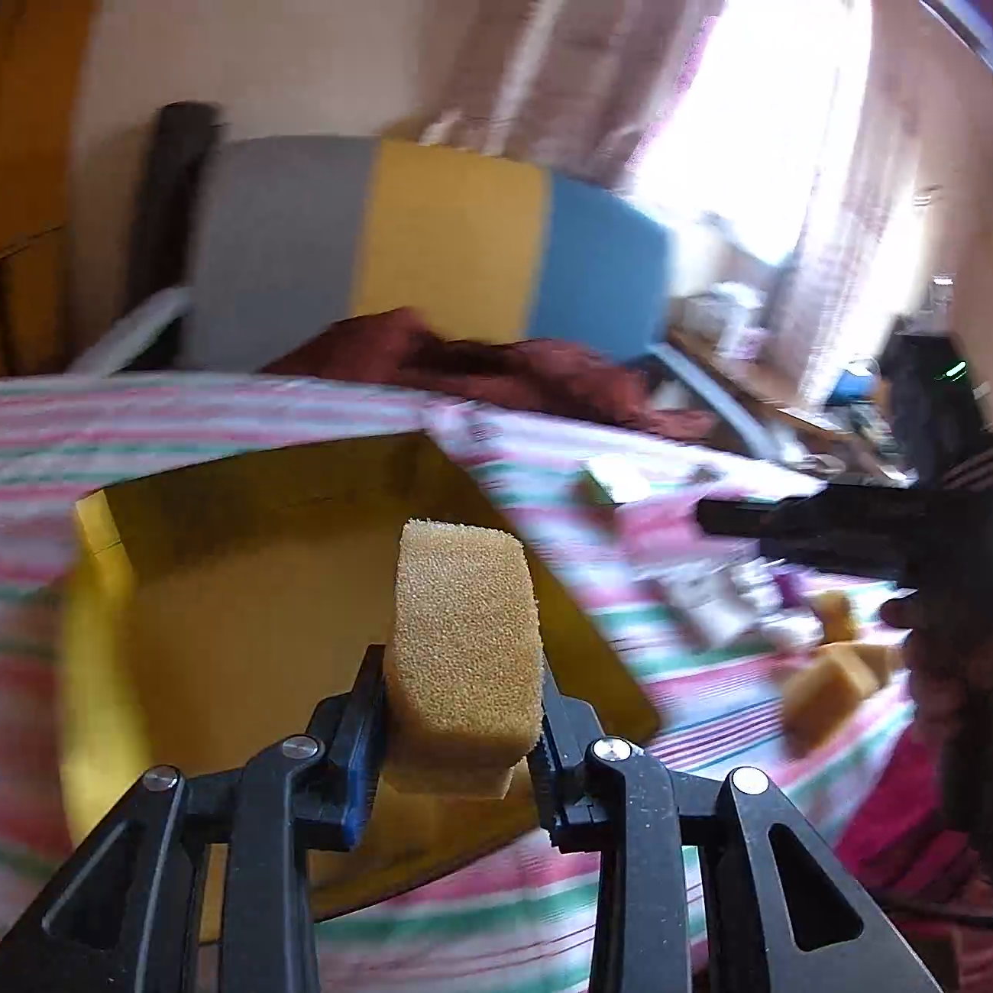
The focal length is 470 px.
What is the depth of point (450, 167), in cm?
77.1
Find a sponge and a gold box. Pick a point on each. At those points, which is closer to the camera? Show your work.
Sponge: pixel (464, 650), depth: about 9.6 cm
Gold box: pixel (241, 612), depth: about 26.8 cm
Comparison: 9.6 < 26.8
Closer: sponge
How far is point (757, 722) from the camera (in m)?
0.274
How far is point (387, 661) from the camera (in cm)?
9.5
